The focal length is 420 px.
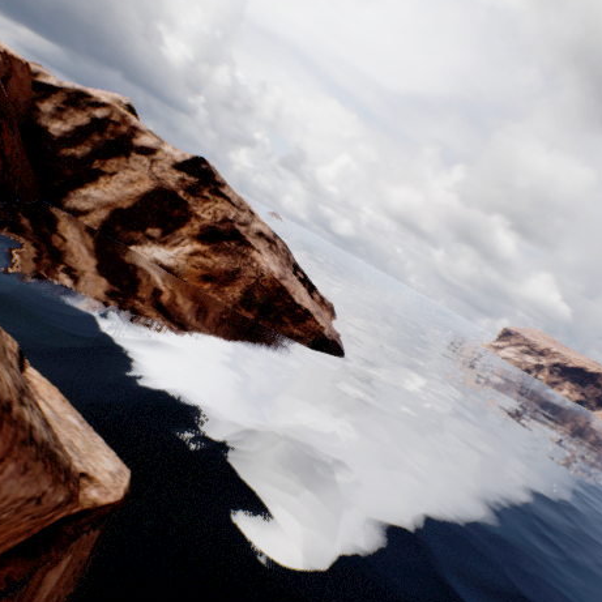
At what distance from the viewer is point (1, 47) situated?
34398mm

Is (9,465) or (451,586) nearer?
(9,465)

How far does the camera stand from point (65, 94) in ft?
129

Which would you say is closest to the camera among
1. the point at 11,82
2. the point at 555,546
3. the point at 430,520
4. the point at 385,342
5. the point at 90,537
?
the point at 90,537

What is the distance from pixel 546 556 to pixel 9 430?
2704 centimetres

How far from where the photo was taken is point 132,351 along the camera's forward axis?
1986 centimetres

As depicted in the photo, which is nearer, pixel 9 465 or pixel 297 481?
pixel 9 465

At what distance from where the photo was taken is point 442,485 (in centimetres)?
2363

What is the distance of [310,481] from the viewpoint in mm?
17137

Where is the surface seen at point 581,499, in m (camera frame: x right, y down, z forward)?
(24.75, 17.61, 35.57)

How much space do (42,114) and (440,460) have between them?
43567 millimetres

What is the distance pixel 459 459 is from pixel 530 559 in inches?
354

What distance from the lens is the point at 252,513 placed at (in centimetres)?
1356

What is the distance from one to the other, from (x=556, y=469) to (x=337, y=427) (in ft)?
102

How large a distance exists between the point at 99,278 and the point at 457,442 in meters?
29.0

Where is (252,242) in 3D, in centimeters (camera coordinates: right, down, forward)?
(-435, -504, 3819)

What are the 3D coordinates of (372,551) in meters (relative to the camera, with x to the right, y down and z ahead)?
(2.71, 9.48, 14.82)

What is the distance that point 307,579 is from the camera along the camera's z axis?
1203 cm

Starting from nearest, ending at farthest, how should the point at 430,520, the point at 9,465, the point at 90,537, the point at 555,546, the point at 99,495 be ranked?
1. the point at 9,465
2. the point at 99,495
3. the point at 90,537
4. the point at 430,520
5. the point at 555,546

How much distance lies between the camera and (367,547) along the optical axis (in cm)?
1489

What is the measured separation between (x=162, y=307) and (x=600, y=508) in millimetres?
40892

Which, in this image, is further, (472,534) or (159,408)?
(472,534)

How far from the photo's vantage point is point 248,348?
93.7 feet
